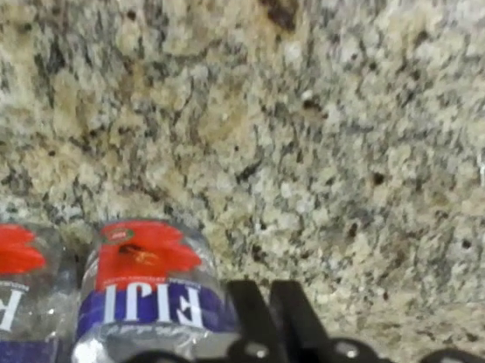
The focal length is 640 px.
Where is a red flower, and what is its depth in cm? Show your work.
Position in the image: (144, 252)
Edges: (99, 259), (184, 243)
Apparent size = √((184 − 99)² + (259 − 243)²) = 86 px
Real size ≈ 3.9 cm
Distance from the camera = focal length × real size / apparent size = 640 × 3.9 / 86 = 29.0 cm
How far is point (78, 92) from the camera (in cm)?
30.0
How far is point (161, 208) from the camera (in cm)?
32.8
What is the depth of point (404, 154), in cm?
31.7
